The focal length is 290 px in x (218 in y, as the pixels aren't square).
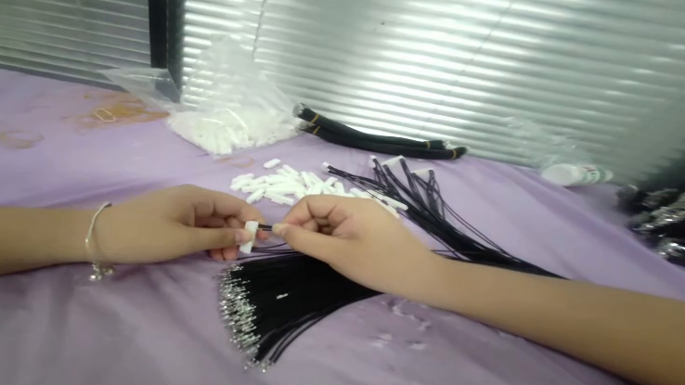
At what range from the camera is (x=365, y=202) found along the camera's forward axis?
20.0 centimetres

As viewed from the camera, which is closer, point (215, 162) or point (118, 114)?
point (215, 162)

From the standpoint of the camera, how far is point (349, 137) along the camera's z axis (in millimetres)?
552

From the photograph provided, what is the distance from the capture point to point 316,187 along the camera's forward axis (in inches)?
13.65

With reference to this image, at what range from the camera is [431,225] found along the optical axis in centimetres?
34.4

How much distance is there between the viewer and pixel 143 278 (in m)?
0.161

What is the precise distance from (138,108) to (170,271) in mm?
453

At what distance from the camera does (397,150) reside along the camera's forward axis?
1.926 feet

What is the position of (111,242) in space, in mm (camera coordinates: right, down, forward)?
(-127, 37, 134)

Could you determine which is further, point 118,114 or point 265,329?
point 118,114

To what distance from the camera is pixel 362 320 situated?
0.650 ft

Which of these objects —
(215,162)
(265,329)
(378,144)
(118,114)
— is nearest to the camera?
(265,329)

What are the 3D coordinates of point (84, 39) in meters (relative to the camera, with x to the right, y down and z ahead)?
(-0.503, -0.411, 0.488)

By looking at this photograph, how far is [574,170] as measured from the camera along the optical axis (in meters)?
0.636

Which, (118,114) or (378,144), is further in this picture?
(378,144)

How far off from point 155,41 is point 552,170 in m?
0.770

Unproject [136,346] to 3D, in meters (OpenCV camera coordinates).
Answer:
(-0.103, 0.106, 0.123)

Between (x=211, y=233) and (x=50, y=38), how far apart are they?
0.749 m

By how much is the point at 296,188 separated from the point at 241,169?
77 millimetres

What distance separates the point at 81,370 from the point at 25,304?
0.062m

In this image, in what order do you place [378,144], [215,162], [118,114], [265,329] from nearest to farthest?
[265,329]
[215,162]
[118,114]
[378,144]

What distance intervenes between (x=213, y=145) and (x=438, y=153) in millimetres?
421

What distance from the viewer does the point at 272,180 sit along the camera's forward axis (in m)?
0.330
